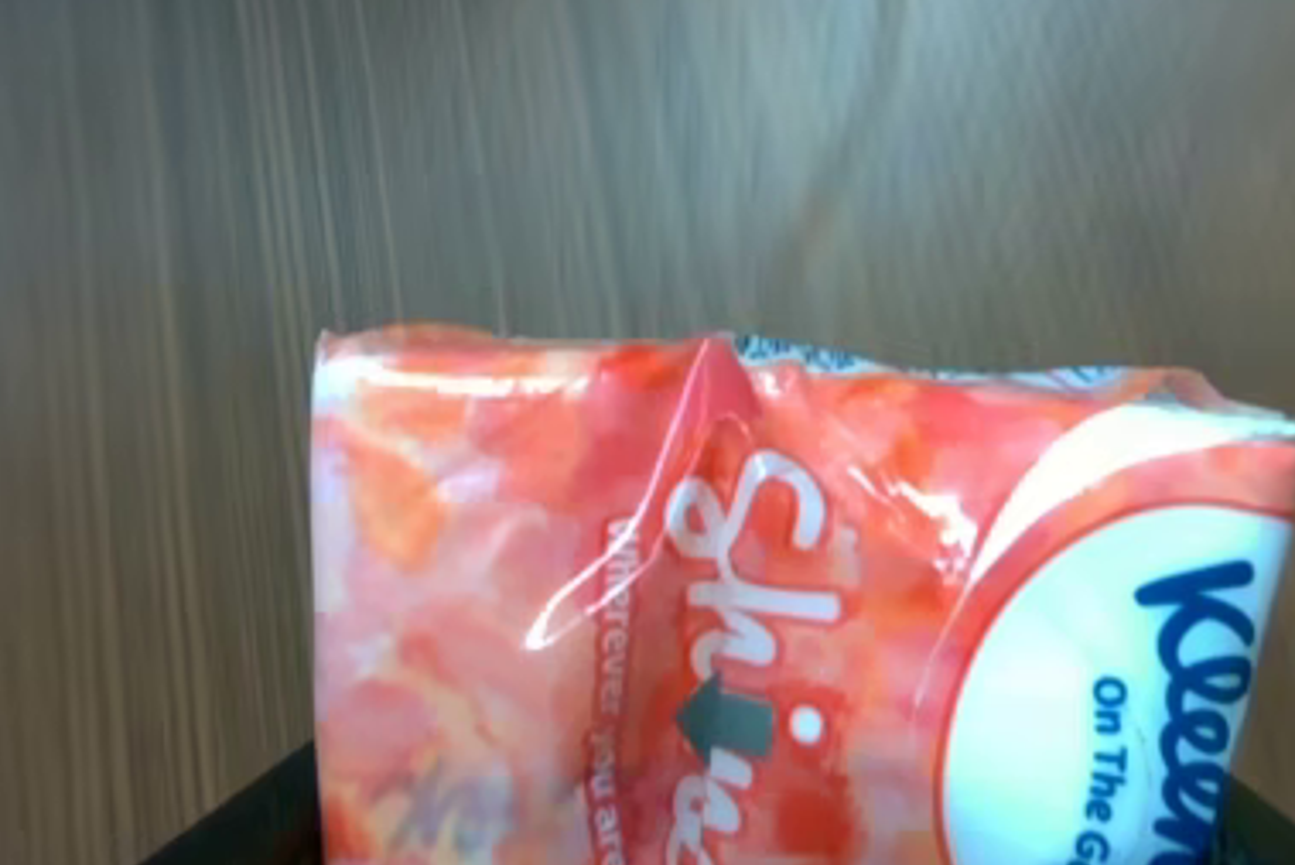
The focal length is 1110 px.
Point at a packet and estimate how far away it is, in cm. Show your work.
Position in the image: (791, 613)
Edges: (316, 646), (1259, 646)
Apparent size = 1259 - 316 = 943 px
Physical size ≈ 6.3 cm
Depth = focal length × physical size / apparent size = 1110 × 6.3 / 943 = 7.4 cm
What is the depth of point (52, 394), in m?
0.158
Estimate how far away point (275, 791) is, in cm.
7.4
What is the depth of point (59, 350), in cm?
15.9
